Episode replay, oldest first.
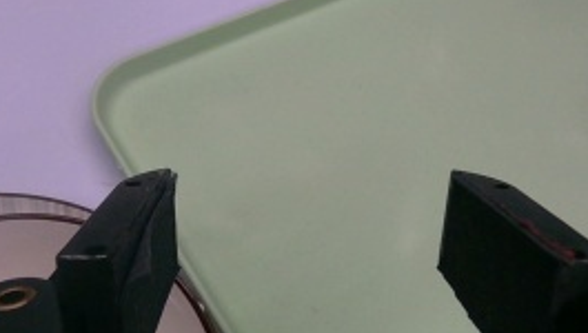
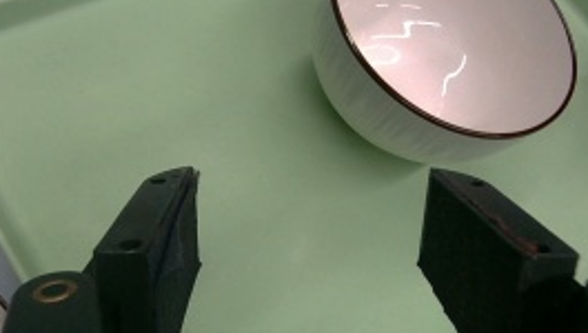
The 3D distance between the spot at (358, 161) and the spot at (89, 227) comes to 0.16 m.
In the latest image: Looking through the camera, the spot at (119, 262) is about 0.07 m away.
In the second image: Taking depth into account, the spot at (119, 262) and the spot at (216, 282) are 0.18 m apart.
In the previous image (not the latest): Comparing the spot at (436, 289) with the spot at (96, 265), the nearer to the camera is the spot at (96, 265).
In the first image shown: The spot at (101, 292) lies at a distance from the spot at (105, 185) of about 0.22 m.
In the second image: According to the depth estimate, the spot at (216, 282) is 0.25 m from the camera.
